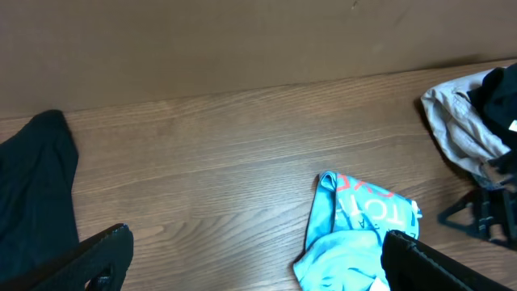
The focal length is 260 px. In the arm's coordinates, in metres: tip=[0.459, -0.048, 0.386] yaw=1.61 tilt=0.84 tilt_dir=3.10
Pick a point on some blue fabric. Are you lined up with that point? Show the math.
Blue fabric: at (358, 210)
Spot straight below the gripper: (238, 248)
Error right in the image: about 0.207 m
Error up in the image: about 0.065 m
Image right, in the arm's axes = (cos(yaw), sin(yaw)) = (cos(1.61), sin(1.61)) = (-0.039, 0.999)
Image up, in the arm's axes = (-sin(yaw), cos(yaw)) = (-0.999, -0.039)
Move = error right * image right + error up * image up = 0.207 * (-0.039, 0.999) + 0.065 * (-0.999, -0.039) = (-0.073, 0.204) m
Target = tip + move = (0.459, -0.048) + (-0.073, 0.204) = (0.386, 0.156) m
Length of the move = sqrt((-0.073)^2 + 0.204^2) = 0.217 m
Lined up (within 0.02 m)? 0.217 >= 0.02, so no
